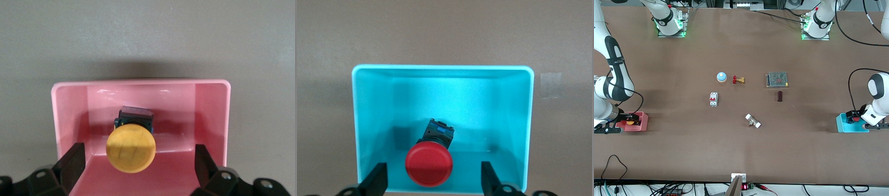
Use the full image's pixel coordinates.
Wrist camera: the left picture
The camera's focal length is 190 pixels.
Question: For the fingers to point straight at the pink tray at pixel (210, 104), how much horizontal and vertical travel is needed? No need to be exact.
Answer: 68mm to the right and 33mm up.

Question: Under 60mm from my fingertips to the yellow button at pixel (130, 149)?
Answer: Yes.

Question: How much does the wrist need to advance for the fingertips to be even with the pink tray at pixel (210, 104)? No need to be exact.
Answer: 26mm.

